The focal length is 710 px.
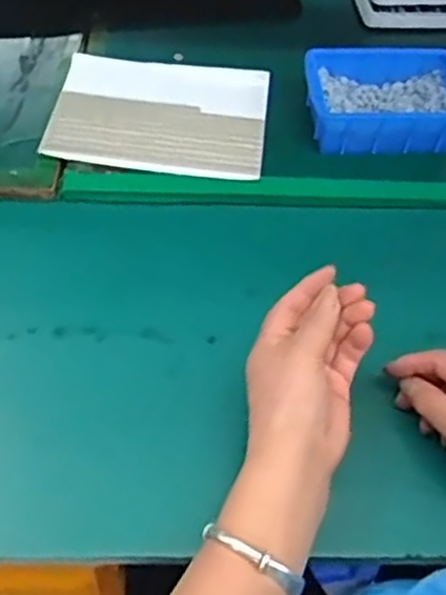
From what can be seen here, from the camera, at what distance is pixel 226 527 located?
40.9 centimetres

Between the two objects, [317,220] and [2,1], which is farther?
[2,1]

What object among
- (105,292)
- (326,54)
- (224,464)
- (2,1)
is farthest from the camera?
(2,1)

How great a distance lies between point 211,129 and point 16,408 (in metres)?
0.303

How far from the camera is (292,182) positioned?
0.619 m

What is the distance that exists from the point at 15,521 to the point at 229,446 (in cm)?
14.9

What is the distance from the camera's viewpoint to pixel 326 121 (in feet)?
2.000

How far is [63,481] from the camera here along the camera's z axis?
499mm

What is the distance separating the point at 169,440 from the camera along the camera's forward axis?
517mm

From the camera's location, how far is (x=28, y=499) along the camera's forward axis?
491 mm

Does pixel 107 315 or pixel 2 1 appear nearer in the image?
pixel 107 315

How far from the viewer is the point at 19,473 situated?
50.0cm

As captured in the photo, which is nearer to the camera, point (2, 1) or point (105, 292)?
point (105, 292)

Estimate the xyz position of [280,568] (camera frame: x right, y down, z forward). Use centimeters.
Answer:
(3.0, 14.2, 39.9)

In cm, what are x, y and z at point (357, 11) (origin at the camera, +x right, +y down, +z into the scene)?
(14.9, -31.6, 75.4)

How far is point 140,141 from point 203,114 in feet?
0.234

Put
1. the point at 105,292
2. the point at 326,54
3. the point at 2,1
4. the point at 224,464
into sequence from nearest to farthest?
the point at 224,464 → the point at 105,292 → the point at 326,54 → the point at 2,1

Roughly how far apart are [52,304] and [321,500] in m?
0.259

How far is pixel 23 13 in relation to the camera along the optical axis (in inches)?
28.59

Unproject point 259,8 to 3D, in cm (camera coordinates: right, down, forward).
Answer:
(4.1, -32.3, 76.5)

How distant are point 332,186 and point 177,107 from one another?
17.1cm

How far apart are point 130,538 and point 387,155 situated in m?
0.391

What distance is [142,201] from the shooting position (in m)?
0.614
